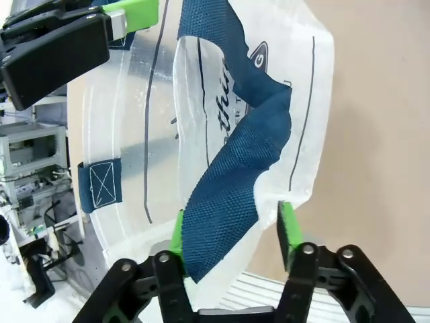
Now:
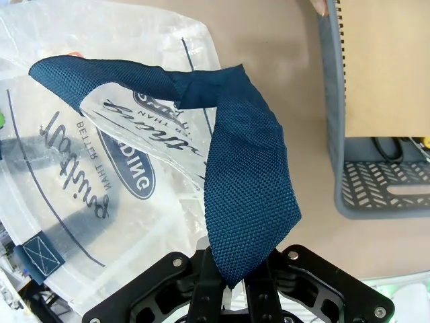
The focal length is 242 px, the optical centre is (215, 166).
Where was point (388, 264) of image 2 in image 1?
[402, 294]
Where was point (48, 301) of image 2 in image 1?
[45, 265]
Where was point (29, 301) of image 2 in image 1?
[27, 260]
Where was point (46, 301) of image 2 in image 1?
[44, 264]
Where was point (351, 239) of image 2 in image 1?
[376, 260]
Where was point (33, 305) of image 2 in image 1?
[30, 264]
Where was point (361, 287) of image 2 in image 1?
on the gripper
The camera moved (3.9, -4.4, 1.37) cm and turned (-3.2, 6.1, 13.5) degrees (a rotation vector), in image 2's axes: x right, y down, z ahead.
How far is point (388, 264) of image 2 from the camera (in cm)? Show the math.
Match in image 1: (402, 294)
Lens distortion: too large to triangulate
Depth ≈ 33.6 cm
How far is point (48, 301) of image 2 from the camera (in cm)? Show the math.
Match in image 1: (45, 265)
Lens distortion: too large to triangulate
Depth ≈ 124.3 cm
